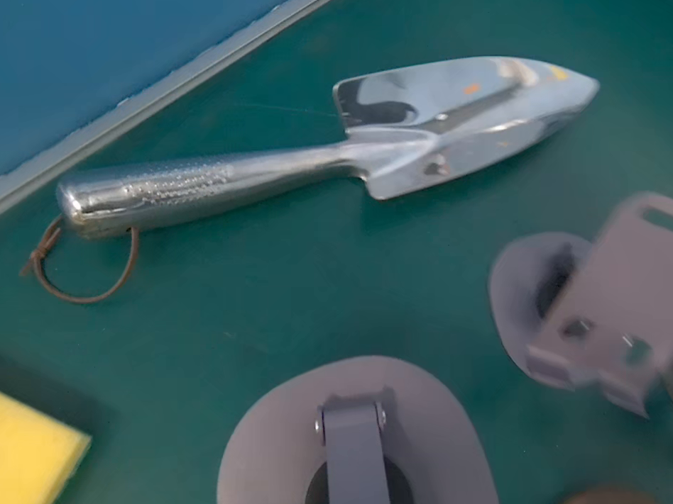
<question>camera to the spot at pixel (x=148, y=349) distance pls
Roughly is fine. Use a full sentence.</question>
<answer>The depth at the spot at pixel (x=148, y=349) is 22 cm.</answer>
<question>Check whether the spot at pixel (x=142, y=41) lies at a greater depth than the spot at pixel (x=624, y=11). (Y/N)</question>
<answer>N</answer>
<question>is the spot at pixel (x=290, y=288) further away than 10 cm from cam
(Y/N)</question>
<answer>Y</answer>
<question>What's the distance from my viewpoint to the spot at pixel (x=159, y=197)? Roughly is fine. Use a full sentence.</question>
<answer>From the lens, the spot at pixel (x=159, y=197) is about 22 cm away.</answer>
